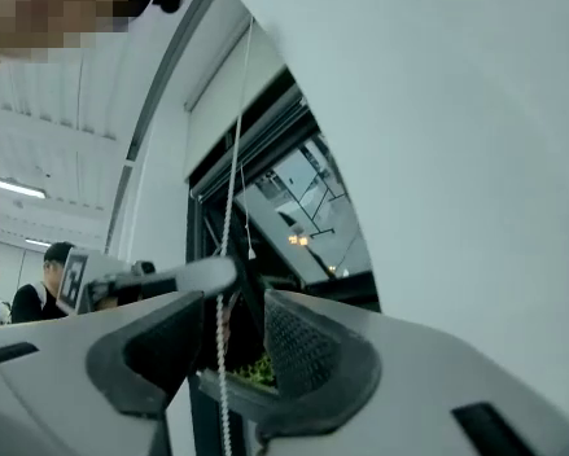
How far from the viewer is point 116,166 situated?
1547 mm

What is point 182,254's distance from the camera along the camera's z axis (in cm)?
77.7

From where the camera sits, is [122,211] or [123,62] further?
[122,211]

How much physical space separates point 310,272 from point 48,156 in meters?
3.076

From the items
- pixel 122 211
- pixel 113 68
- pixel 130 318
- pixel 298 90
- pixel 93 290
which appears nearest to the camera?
pixel 130 318

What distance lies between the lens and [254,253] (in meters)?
1.057

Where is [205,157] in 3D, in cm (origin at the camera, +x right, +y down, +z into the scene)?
(-34.7, -31.7, 79.3)

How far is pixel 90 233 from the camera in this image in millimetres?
3312

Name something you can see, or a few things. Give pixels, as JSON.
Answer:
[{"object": "chain", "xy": [223, 386]}]

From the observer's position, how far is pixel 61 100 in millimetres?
769

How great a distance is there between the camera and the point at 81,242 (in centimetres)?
363.6

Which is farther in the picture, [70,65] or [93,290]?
[70,65]

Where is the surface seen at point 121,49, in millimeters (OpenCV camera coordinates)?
(-1072, -1249, 714)

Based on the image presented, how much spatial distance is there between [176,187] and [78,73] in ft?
4.633

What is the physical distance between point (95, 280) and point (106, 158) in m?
2.356

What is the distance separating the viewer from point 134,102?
1016 millimetres

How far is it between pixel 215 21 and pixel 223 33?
79 millimetres

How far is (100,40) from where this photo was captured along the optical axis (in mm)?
578
